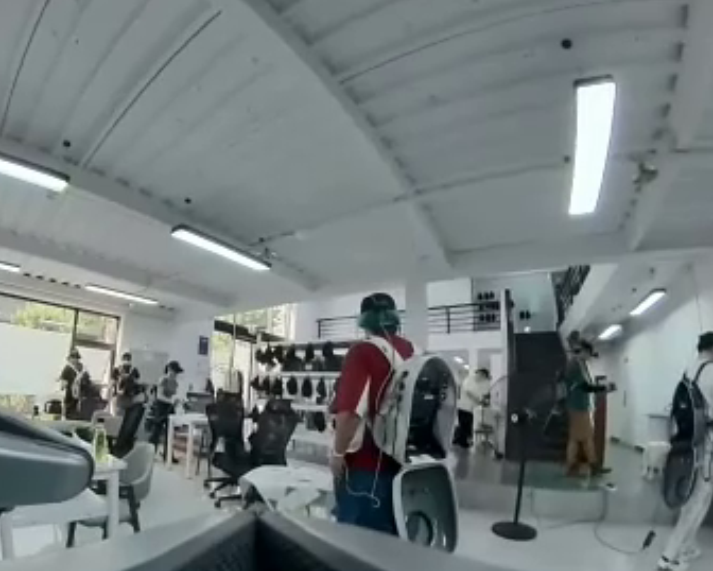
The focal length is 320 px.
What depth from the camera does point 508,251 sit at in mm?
3735

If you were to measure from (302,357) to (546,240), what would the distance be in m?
3.145

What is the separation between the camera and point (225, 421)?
2.848 m

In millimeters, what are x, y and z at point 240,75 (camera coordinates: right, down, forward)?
(-570, -1220, 1650)

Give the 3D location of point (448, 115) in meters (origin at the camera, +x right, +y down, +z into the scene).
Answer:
(0.610, -1.070, 2.050)

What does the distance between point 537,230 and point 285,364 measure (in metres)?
3.260

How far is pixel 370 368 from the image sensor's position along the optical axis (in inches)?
50.27

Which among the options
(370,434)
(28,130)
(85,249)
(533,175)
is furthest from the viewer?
(85,249)

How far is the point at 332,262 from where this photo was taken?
4228 mm

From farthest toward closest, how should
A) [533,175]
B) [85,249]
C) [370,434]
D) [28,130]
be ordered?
[85,249], [533,175], [28,130], [370,434]

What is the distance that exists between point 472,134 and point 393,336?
62.12 inches

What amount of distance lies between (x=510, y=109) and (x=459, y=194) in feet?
3.172

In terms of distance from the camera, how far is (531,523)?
2.528 metres

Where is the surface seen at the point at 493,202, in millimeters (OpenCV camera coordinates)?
(1235, -756, 2984)

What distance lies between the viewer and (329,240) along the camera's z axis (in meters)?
3.669

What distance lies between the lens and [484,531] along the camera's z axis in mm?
2375

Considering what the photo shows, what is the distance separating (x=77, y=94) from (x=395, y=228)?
2907mm

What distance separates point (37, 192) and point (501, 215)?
14.273 ft

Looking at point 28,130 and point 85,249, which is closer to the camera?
point 28,130

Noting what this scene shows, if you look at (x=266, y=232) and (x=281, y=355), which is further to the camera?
(x=281, y=355)

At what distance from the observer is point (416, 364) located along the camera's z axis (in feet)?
4.063

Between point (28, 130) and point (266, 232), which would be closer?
point (28, 130)

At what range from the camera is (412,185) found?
275.5cm
